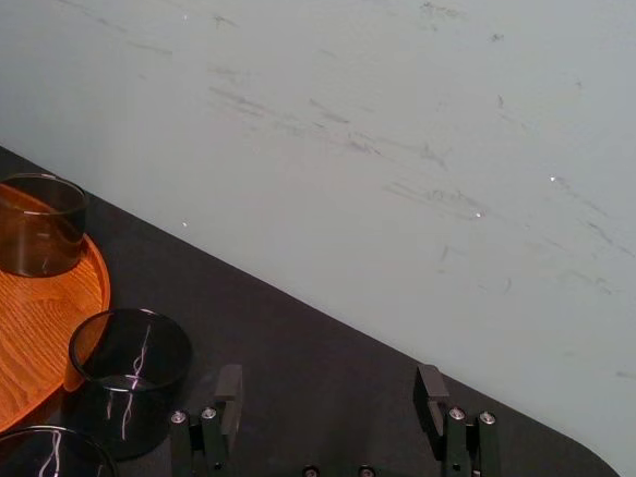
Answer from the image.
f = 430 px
Give me the range from the camera to point 578,331. In cm, please. Answer: It's roughly 37.5 centimetres from the lens.
Give me the range from the camera to point 358,292. In cm, please. Answer: It's roughly 42.5 centimetres from the lens.
Give me the range from the camera to point 88,99. In cm, please. Answer: It's roughly 45.3 centimetres from the lens.
